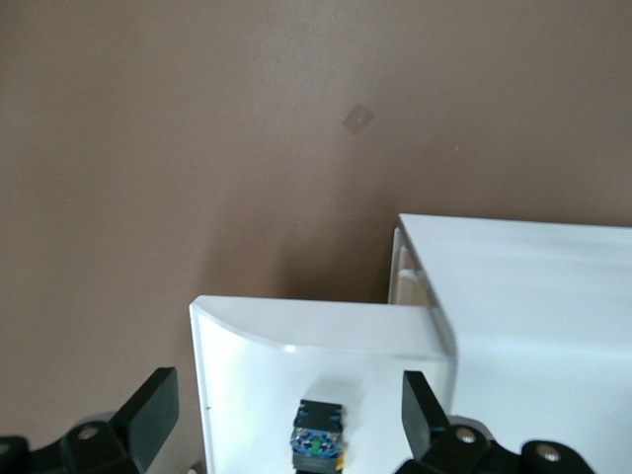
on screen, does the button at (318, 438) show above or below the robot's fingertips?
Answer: Below.
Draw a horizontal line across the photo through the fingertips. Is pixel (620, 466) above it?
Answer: No.
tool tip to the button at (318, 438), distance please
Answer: 12.7 centimeters.
